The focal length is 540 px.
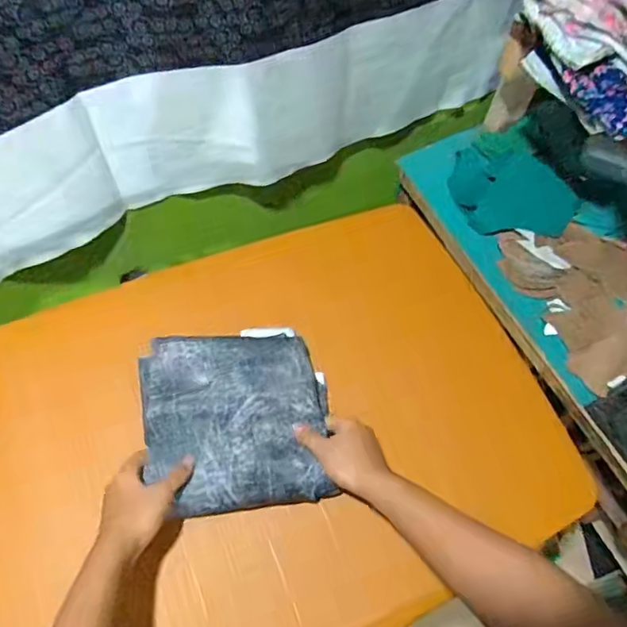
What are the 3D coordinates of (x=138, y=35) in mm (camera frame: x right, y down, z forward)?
(-204, -324, 634)

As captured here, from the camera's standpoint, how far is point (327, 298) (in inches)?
33.26

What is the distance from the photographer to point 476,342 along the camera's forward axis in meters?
0.734

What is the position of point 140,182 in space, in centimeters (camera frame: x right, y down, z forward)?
(-26.5, -20.0, 83.4)

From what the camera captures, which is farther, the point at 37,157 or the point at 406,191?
the point at 406,191

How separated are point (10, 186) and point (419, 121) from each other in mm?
725

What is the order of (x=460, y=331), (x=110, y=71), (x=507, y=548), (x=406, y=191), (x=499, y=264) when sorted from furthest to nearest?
(x=406, y=191) > (x=499, y=264) > (x=460, y=331) > (x=110, y=71) > (x=507, y=548)

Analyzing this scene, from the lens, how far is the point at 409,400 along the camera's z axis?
0.788 meters

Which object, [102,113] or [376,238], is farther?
[376,238]

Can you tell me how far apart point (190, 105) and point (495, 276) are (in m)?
0.531

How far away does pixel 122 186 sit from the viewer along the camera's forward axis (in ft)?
2.704

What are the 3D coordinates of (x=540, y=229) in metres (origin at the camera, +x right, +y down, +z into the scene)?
(0.384, -0.142, 0.923)

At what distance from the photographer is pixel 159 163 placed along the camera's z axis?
819 mm

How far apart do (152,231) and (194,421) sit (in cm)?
55.1

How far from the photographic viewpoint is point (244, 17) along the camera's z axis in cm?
65.7

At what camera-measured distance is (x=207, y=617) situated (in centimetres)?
53.5

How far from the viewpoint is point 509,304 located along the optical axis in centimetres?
86.0

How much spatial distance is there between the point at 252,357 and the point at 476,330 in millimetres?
319

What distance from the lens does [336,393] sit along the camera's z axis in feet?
2.729

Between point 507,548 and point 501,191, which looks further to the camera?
point 501,191

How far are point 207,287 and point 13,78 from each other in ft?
1.246

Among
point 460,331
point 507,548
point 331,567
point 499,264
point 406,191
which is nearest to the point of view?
point 507,548

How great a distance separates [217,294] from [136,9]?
40.3 centimetres
